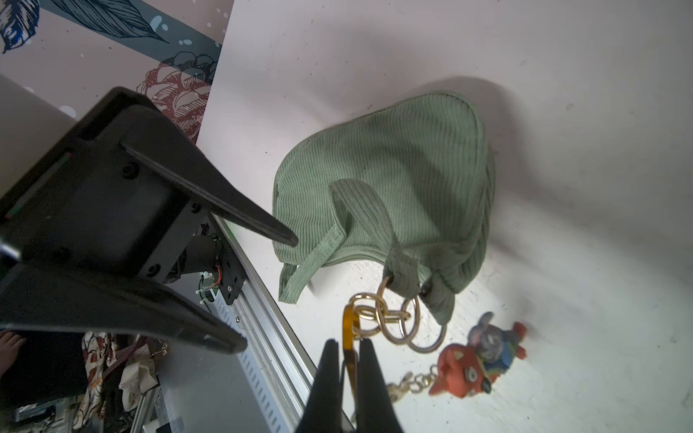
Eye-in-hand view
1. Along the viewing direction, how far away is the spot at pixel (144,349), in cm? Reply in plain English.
The depth of the spot at pixel (144,349) is 59.9 centimeters.
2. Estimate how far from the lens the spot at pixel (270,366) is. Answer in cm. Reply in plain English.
The camera sees the spot at pixel (270,366) at a depth of 35.5 centimeters.
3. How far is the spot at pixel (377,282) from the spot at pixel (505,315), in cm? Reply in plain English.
The direct distance between the spot at pixel (377,282) and the spot at pixel (505,315) works out to 11.1 centimeters.
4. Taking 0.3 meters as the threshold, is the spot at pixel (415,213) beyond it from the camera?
no
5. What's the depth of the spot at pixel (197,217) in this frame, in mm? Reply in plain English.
The depth of the spot at pixel (197,217) is 133 millimeters.
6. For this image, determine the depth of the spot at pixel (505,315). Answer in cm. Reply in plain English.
In this image, the depth of the spot at pixel (505,315) is roughly 18.2 centimeters.
